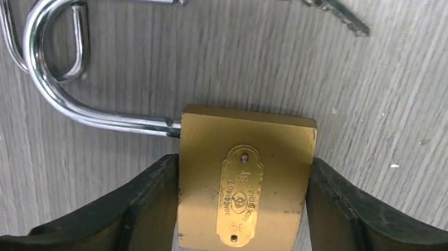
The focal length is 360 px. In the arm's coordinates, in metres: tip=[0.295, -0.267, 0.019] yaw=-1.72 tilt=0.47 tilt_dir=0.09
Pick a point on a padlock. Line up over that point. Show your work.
Padlock: at (245, 155)
Going straight down, the gripper lands at: (239, 163)
Error right in the picture ≈ 0.004 m
Error up in the picture ≈ 0.012 m
Picture right, in the arm's axes = (cos(yaw), sin(yaw)) = (cos(-1.72), sin(-1.72)) = (-0.149, -0.989)
Picture up, in the arm's axes = (-sin(yaw), cos(yaw)) = (0.989, -0.149)
Move = error right × picture right + error up × picture up = 0.004 × (-0.149, -0.989) + 0.012 × (0.989, -0.149) = (0.011, -0.006) m
Target = tip + move = (0.295, -0.267) + (0.011, -0.006) = (0.306, -0.273) m
Distance to move = √(0.011² + (-0.006)²) = 0.013 m
Lined up before moving (within 0.02 m)? 0.013 < 0.02, so yes
